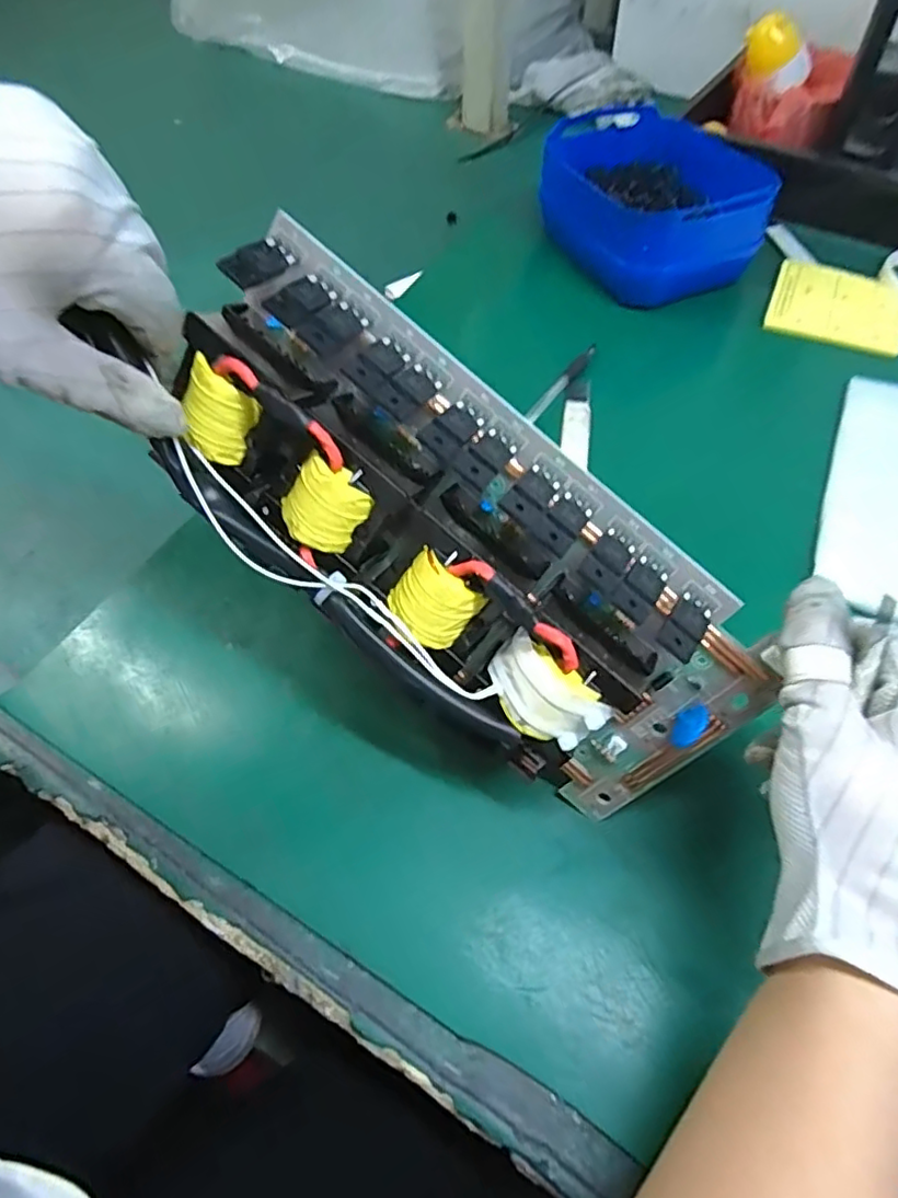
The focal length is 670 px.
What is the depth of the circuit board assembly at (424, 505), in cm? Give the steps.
Opposite edges: (187, 317), (710, 751)
Physical size ~ 30.3 cm
Size in the image = sqrt((710 - 187)**2 + (751 - 317)**2) = 680 px
Distance from the camera = focal length * physical size / size in the image = 670 * 30.3 / 680 = 29.9 cm
